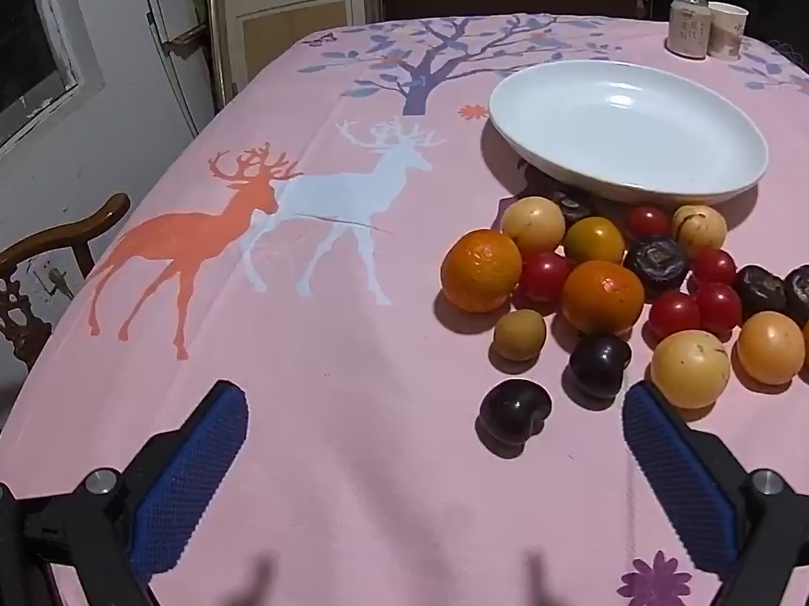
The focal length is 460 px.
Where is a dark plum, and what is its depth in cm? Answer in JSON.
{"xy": [515, 409], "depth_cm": 19.2}
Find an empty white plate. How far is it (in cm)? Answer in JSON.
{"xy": [627, 126], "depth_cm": 39.6}
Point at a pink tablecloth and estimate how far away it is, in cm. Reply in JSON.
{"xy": [321, 484], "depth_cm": 19.2}
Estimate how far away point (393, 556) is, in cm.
16.6
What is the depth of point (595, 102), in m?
0.436
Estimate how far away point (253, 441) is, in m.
0.209
